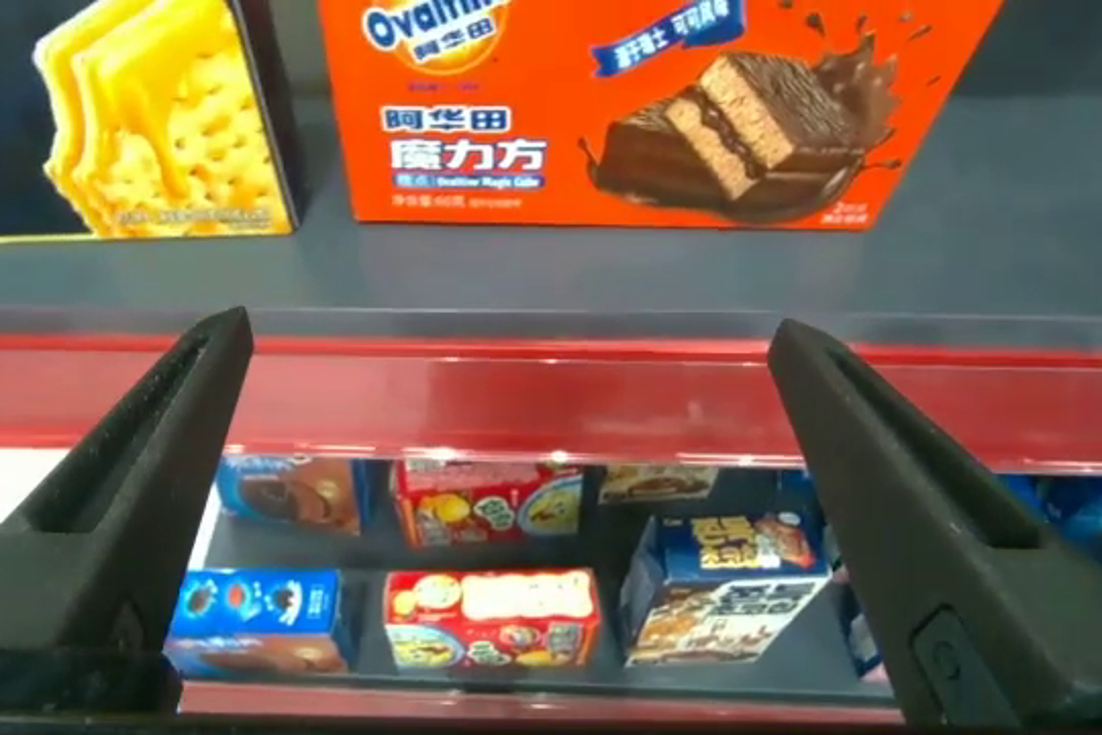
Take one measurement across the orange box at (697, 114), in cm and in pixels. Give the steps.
Physical size ≈ 16.2 cm
Opposite edges: (337, 114), (933, 114)
Apparent size = 933 - 337 = 596 px
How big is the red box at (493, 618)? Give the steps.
Physical size ≈ 13.9 cm
Opposite edges: (386, 621), (599, 616)
Apparent size = √((599 - 386)² + (621 - 616)²) = 213 px
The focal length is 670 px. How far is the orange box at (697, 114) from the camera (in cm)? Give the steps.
Depth = focal length × physical size / apparent size = 670 × 16.2 / 596 = 18.2 cm
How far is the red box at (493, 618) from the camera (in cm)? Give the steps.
Depth = focal length × physical size / apparent size = 670 × 13.9 / 213 = 43.7 cm
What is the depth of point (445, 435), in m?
0.198
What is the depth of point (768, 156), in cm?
19.0
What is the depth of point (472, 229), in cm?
21.4
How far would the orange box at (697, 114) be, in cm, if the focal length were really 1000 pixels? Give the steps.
Depth = focal length × physical size / apparent size = 1000 × 16.2 / 596 = 27.2 cm
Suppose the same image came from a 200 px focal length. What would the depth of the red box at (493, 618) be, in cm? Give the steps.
Depth = focal length × physical size / apparent size = 200 × 13.9 / 213 = 13.1 cm
